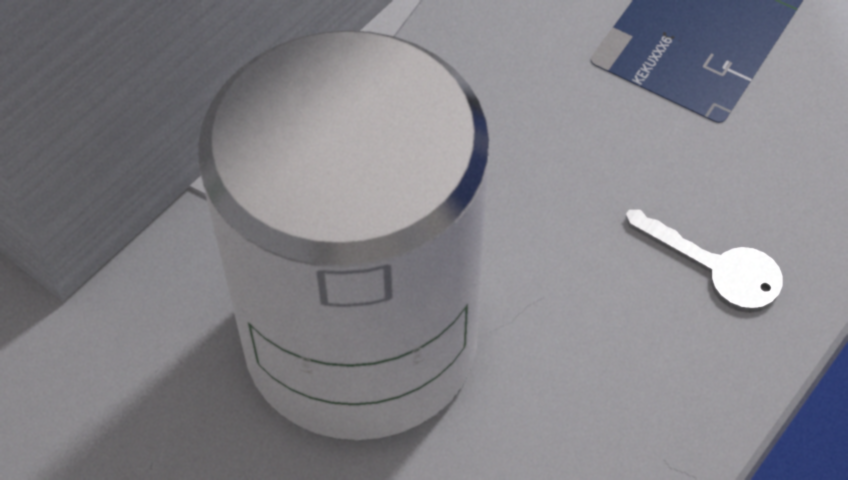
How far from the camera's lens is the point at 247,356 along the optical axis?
16.27 inches

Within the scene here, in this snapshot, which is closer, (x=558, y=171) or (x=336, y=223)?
(x=336, y=223)

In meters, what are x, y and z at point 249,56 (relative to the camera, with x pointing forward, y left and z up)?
(0.455, 0.058, 0.061)

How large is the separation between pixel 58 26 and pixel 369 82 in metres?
0.086

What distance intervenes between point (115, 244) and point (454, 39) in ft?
0.479

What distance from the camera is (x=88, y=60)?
38.7 centimetres

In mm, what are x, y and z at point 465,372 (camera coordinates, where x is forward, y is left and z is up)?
(422, -13, -41)

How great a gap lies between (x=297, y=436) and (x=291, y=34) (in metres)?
0.138

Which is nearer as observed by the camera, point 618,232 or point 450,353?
point 450,353

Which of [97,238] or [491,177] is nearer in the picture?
[97,238]

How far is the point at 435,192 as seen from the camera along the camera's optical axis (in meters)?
0.337

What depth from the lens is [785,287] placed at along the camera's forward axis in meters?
0.450

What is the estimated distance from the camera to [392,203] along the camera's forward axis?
0.335 metres

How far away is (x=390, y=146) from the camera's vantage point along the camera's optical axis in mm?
345

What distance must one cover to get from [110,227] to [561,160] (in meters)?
0.154

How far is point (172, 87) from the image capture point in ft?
1.406

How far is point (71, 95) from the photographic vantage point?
1.279 ft
